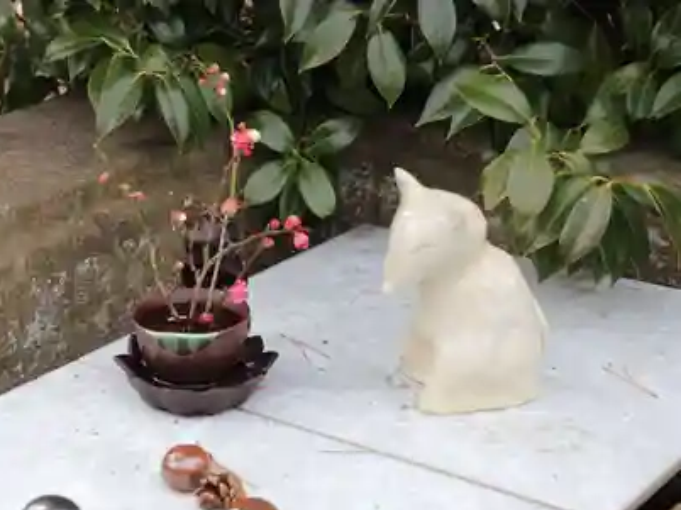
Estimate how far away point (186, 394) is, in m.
1.301
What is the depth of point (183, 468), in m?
1.201
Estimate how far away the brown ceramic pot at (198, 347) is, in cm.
129.1
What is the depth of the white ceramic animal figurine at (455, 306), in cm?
128.7
